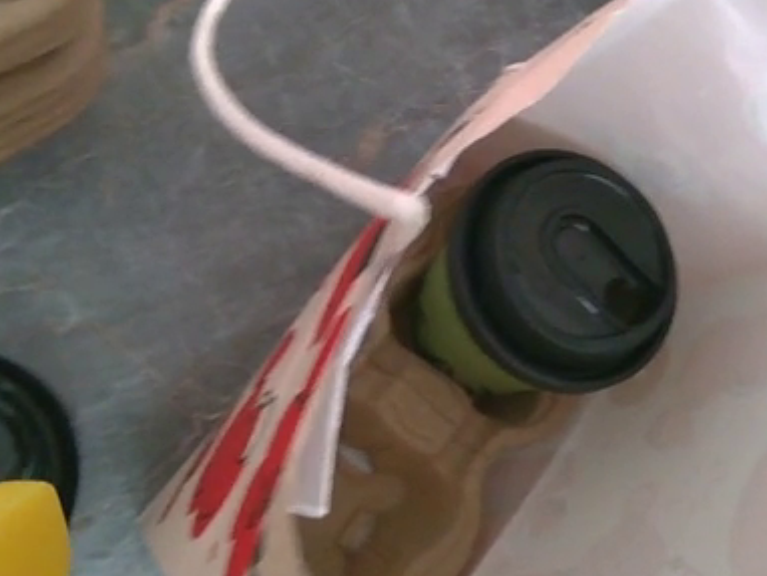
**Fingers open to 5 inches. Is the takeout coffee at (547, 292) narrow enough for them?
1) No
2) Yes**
2

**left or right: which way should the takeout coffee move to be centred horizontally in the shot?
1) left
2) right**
1

